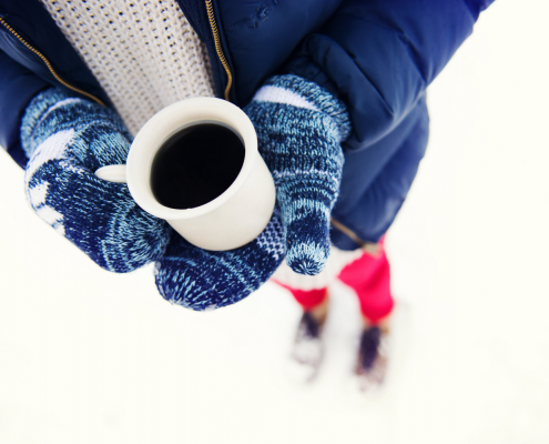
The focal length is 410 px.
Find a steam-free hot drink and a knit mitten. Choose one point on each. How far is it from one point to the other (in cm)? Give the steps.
Steam-free hot drink: pixel (196, 165), depth ≈ 29.5 cm
Knit mitten: pixel (302, 161), depth ≈ 30.2 cm
Gap across the image ≈ 7.6 cm
Depth gap = 30.2 − 29.5 = 0.7 cm
Total distance = √(gap across the image² + depth gap²) = √(7.6² + 0.7²) = 7.6 cm
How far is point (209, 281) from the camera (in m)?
0.303
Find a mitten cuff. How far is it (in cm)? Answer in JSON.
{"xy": [305, 99], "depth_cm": 31.5}
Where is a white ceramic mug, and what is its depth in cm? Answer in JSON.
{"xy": [215, 213], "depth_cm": 24.9}
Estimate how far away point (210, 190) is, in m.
0.283
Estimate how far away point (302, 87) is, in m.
0.317
